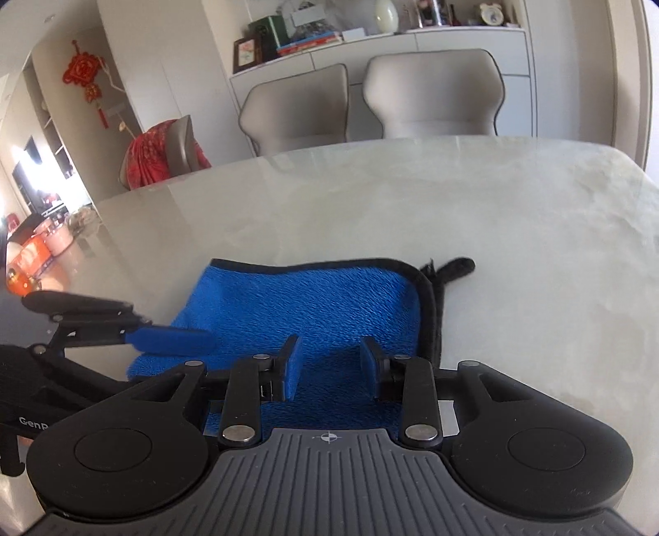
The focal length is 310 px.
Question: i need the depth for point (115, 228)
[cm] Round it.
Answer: That's 57 cm.

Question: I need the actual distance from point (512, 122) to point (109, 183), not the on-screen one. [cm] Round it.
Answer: I get 344 cm.

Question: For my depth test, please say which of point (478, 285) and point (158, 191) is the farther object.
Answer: Point (158, 191), by depth.

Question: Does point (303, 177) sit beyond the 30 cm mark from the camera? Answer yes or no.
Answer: yes

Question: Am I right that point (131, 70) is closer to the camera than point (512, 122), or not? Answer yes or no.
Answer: no

